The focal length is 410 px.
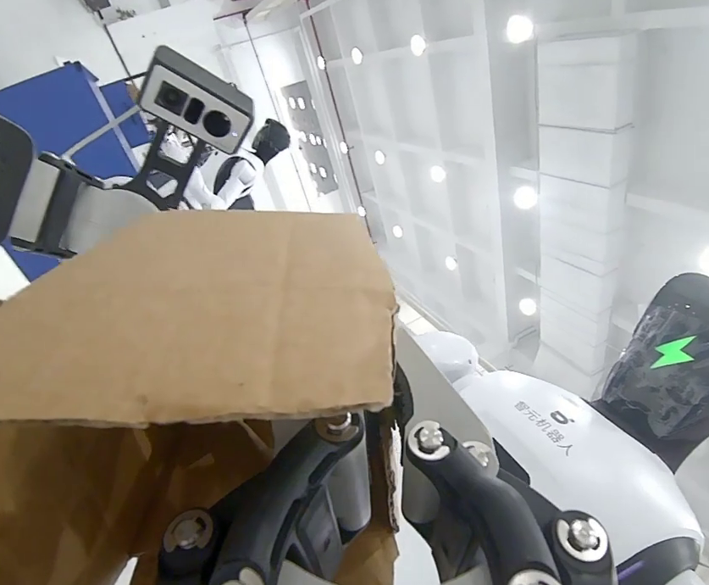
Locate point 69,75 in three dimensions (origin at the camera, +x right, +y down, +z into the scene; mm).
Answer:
(-844, -642, 1267)

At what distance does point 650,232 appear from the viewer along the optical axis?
4.165m

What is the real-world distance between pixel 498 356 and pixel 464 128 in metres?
3.622

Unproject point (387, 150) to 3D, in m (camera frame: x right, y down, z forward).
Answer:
(0.607, -2.559, 7.572)

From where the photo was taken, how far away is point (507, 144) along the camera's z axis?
5.216 m

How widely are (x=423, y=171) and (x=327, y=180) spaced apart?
85.21 inches

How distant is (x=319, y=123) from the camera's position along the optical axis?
8.078 metres

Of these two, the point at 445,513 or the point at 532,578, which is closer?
the point at 532,578

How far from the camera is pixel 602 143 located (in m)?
4.086

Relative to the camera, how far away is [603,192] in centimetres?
424.3

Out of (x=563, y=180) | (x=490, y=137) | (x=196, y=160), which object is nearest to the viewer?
(x=196, y=160)

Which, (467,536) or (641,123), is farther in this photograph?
(641,123)

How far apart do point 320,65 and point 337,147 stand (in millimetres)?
1444

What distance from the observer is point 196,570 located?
0.065m

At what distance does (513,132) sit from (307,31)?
470.9cm

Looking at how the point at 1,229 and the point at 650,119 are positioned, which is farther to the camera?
the point at 650,119

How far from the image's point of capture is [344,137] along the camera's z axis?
8.295 meters

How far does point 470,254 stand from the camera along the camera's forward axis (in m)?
6.584

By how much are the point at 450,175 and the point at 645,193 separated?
2.846 m

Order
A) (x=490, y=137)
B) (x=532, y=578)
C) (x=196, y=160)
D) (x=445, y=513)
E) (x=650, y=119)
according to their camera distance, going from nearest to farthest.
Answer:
(x=532, y=578)
(x=445, y=513)
(x=196, y=160)
(x=650, y=119)
(x=490, y=137)

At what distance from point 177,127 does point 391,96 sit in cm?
737.5

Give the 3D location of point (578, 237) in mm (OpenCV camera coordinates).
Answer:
(2658, -656, 4678)

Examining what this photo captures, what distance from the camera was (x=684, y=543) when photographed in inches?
12.95
